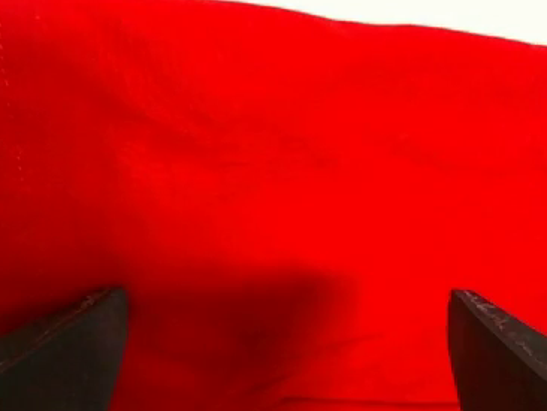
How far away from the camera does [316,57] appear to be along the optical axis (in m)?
0.161

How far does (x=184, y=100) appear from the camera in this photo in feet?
0.470

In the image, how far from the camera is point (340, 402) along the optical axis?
0.654 feet

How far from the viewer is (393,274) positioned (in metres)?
0.196

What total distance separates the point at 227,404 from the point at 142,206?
0.225 ft

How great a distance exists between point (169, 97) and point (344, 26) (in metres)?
0.057

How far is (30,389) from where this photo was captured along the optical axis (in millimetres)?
103

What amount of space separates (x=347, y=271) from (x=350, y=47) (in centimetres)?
6.8

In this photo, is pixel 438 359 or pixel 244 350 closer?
pixel 244 350

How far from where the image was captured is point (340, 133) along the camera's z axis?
172 mm

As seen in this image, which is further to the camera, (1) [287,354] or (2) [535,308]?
(2) [535,308]

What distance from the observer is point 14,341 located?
106 mm

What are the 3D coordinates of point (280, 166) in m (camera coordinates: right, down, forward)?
(0.002, -0.011, 0.165)

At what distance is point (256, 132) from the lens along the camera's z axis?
157 mm

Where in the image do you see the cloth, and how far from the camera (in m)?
(314, 171), 0.171 m

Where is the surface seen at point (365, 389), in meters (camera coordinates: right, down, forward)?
(0.033, 0.065, 0.203)

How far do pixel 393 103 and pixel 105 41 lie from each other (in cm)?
8.8

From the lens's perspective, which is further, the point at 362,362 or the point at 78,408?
the point at 362,362
